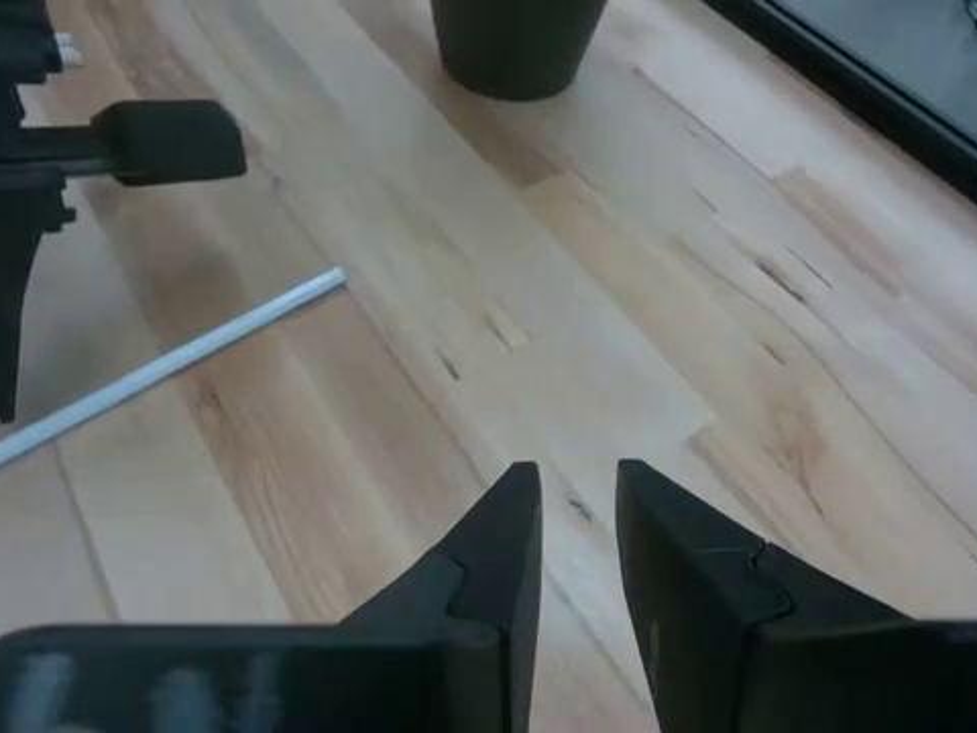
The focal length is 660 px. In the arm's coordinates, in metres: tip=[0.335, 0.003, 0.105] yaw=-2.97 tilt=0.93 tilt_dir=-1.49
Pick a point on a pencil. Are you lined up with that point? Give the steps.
Pencil: pixel (127, 387)
Where the gripper would land if lowered straight down: (500, 632)
Offset right in the image: about -0.144 m
Offset up in the image: about 0.084 m
Image right, in the arm's axes = (cos(yaw), sin(yaw)) = (cos(-2.97), sin(-2.97)) = (-0.985, -0.171)
Image up, in the arm's axes = (-sin(yaw), cos(yaw)) = (0.171, -0.985)
Move = offset right * image right + offset up * image up = -0.144 * (-0.985, -0.171) + 0.084 * (0.171, -0.985) = (0.156, -0.058) m
Target = tip + move = (0.335, 0.003) + (0.156, -0.058) = (0.491, -0.055) m
Length of the move = sqrt(0.156^2 + (-0.058)^2) = 0.166 m
Lined up (within 0.02 m)? 0.166 >= 0.02, so no
